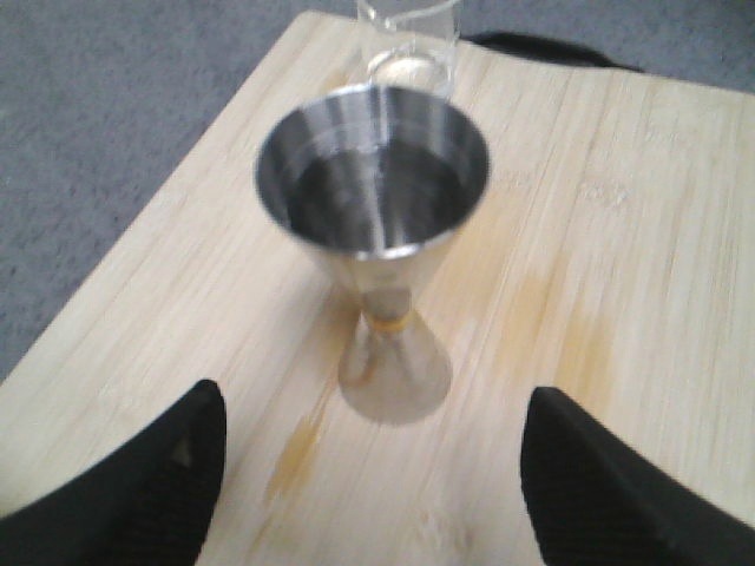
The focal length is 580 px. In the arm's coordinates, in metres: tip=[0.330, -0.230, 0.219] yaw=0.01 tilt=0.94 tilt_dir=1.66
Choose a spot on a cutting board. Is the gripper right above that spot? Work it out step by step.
Cutting board: at (596, 280)
Where the gripper would land: (391, 506)
Offset right in the picture ≈ 0.080 m
Offset up in the picture ≈ 0.082 m
Picture right, in the arm's axes = (cos(yaw), sin(yaw)) = (cos(0.01), sin(0.01)) = (1.000, 0.010)
Picture up, in the arm's axes = (-sin(yaw), cos(yaw)) = (-0.010, 1.000)
Move = offset right × picture right + offset up × picture up = 0.080 × (1.000, 0.010) + 0.082 × (-0.010, 1.000) = (0.079, 0.083) m
Target = tip + move = (0.330, -0.230) + (0.079, 0.083) = (0.409, -0.147) m
Distance to move = √(0.079² + 0.083²) = 0.115 m
Lined up (within 0.02 m)? 0.115 ≥ 0.02, so no
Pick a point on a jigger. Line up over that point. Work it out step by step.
Jigger: at (373, 171)
Where the gripper would land: (391, 506)
Offset right in the picture ≈ -0.001 m
Offset up in the picture ≈ 0.060 m
Picture right, in the arm's axes = (cos(yaw), sin(yaw)) = (cos(0.01), sin(0.01)) = (1.000, 0.010)
Picture up, in the arm's axes = (-sin(yaw), cos(yaw)) = (-0.010, 1.000)
Move = offset right × picture right + offset up × picture up = -0.001 × (1.000, 0.010) + 0.060 × (-0.010, 1.000) = (-0.002, 0.060) m
Target = tip + move = (0.330, -0.230) + (-0.002, 0.060) = (0.328, -0.170) m
Distance to move = √((-0.002)² + 0.060²) = 0.060 m
Lined up before the move (within 0.02 m)? 0.060 ≥ 0.02, so no
